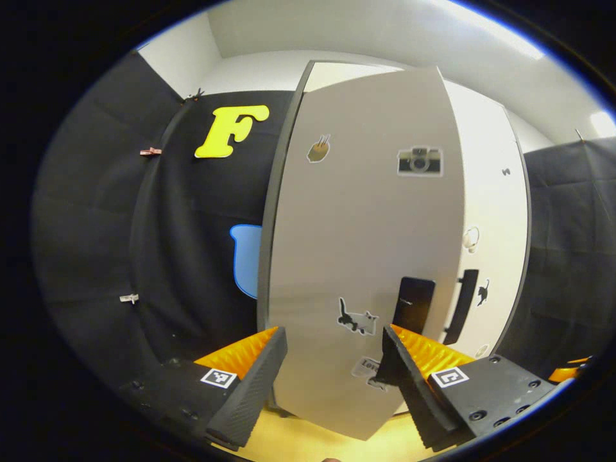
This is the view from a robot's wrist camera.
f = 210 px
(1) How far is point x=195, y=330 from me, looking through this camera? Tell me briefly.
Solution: In camera coordinates, point x=195, y=330 has a depth of 688 mm.
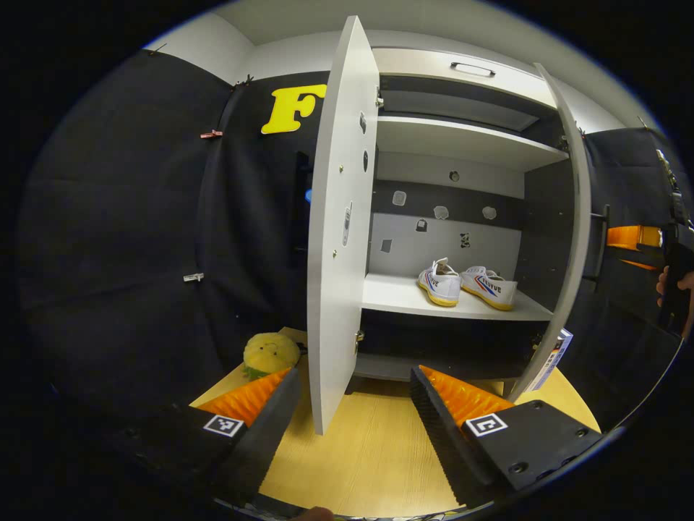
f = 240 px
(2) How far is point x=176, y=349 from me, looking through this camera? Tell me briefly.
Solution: In camera coordinates, point x=176, y=349 has a depth of 712 mm.
